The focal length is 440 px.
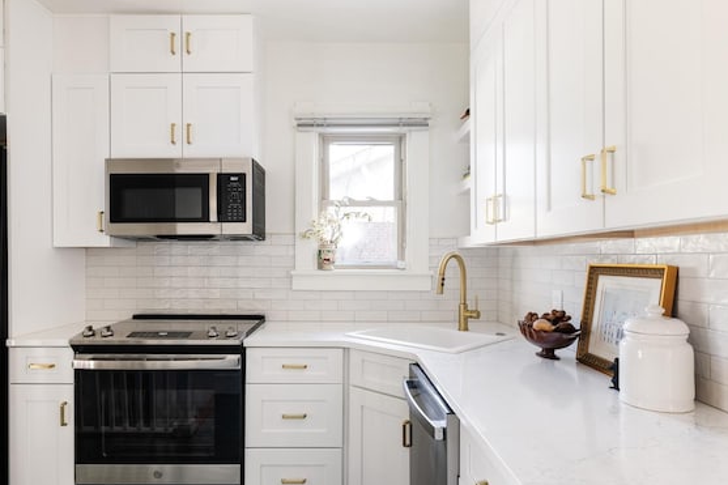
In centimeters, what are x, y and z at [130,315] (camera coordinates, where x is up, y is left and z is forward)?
(-44, 140, 255)

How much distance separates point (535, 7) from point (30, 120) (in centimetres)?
231

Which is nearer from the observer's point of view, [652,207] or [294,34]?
[652,207]

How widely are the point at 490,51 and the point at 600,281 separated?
100 cm

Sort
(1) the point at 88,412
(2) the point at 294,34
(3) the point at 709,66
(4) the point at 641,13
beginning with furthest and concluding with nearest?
1. (2) the point at 294,34
2. (1) the point at 88,412
3. (4) the point at 641,13
4. (3) the point at 709,66

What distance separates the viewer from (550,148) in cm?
130

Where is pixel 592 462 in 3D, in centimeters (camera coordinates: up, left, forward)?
(-39, -41, 79)

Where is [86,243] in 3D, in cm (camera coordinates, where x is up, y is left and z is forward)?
(-1, 148, 228)

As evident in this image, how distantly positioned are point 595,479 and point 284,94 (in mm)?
2453

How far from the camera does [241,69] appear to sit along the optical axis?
2315mm

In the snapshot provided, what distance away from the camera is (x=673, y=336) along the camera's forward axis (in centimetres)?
106

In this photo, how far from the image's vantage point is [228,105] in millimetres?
2310

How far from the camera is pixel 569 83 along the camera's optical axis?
1208mm

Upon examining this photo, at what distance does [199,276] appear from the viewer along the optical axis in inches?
101

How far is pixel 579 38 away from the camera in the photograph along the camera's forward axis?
3.81 ft

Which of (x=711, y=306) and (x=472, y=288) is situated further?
(x=472, y=288)

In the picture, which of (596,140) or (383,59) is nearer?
(596,140)

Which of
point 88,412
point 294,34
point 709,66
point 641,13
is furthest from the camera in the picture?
point 294,34

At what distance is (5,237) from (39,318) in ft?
1.49

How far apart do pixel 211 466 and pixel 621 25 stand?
218 cm

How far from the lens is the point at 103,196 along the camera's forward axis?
2.28 m

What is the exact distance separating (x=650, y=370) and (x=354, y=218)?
73.3 inches

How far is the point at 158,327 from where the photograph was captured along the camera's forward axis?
87.0 inches
